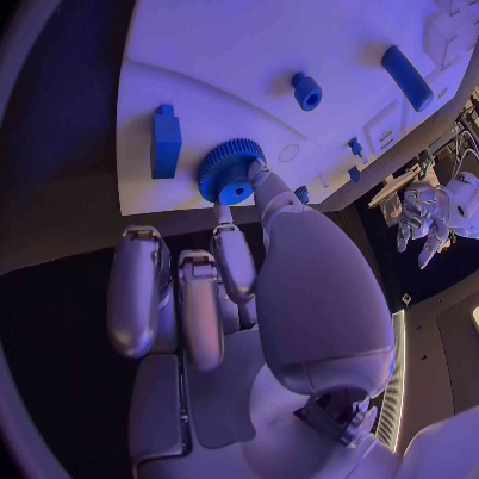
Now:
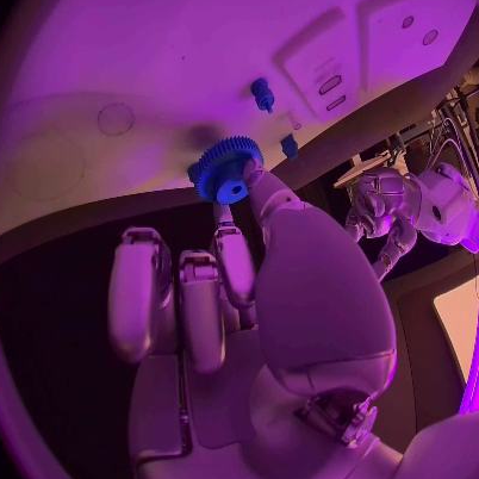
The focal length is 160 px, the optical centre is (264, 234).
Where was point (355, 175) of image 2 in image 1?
[389, 193]
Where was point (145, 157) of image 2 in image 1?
[283, 178]
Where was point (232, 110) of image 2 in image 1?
[336, 153]
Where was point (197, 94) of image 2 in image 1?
[327, 144]
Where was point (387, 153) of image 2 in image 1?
[417, 166]
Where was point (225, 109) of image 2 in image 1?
[333, 152]
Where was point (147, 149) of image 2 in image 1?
[287, 173]
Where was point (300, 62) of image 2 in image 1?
[376, 128]
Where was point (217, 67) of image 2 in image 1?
[341, 132]
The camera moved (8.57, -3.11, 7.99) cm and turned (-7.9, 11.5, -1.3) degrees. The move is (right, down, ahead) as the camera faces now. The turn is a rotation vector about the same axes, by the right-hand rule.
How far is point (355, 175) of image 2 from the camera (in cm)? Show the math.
Match in image 1: (389, 193)
Lens distortion: too large to triangulate
Depth by eye ≈ 134.5 cm
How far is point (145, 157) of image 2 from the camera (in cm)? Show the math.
Match in image 1: (283, 178)
Lens distortion: too large to triangulate
Depth by eye ≈ 10.6 cm
